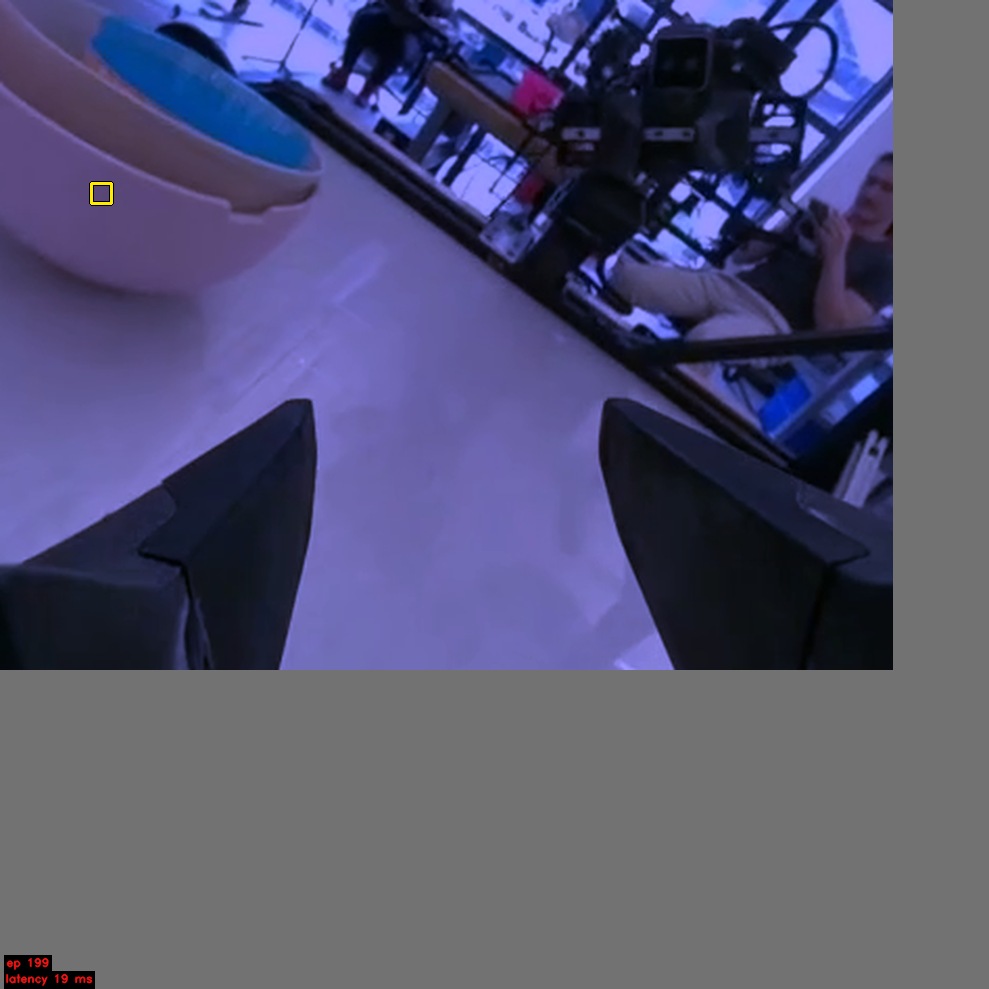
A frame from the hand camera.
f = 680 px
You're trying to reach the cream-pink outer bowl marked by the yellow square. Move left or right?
The answer is left.
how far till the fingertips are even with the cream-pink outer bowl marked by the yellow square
I'd say 18.0 cm.
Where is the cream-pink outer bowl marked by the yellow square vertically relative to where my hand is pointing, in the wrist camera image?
I'd say 0.9 cm up.
